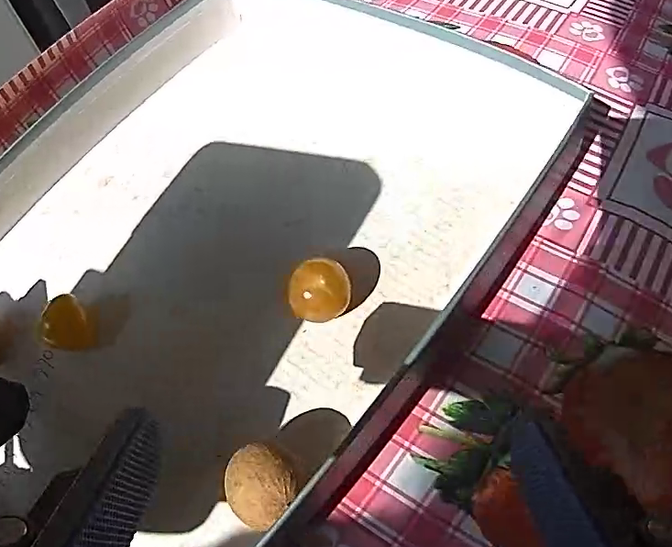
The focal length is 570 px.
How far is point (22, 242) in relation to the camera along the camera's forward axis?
241 mm

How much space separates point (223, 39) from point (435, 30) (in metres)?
0.13

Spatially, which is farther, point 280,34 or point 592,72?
point 280,34

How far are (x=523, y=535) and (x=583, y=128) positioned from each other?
0.14 metres

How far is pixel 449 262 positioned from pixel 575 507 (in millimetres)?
126

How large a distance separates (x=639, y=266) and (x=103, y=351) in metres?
0.20

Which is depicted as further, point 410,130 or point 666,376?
point 410,130

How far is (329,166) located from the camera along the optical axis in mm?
231

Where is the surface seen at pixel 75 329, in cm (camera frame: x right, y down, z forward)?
(-9.7, 2.1, 19.4)

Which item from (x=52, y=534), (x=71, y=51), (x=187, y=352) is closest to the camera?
(x=52, y=534)

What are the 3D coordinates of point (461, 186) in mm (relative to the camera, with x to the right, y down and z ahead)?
(49, -34, 215)

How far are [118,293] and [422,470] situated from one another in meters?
0.14

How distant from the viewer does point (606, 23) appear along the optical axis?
258 mm

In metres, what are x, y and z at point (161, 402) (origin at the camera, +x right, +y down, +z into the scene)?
(-0.061, 0.045, 0.188)

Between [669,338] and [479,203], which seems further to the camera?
[479,203]

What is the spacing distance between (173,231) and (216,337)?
0.06 metres

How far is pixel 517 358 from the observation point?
0.585 feet

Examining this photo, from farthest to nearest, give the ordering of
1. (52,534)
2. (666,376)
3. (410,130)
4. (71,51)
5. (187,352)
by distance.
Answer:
(71,51) > (410,130) > (187,352) > (666,376) > (52,534)

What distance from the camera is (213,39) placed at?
0.29m

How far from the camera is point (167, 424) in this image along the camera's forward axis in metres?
0.18

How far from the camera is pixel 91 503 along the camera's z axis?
0.260 feet

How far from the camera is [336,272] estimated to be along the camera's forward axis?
184mm

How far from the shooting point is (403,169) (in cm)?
22.4
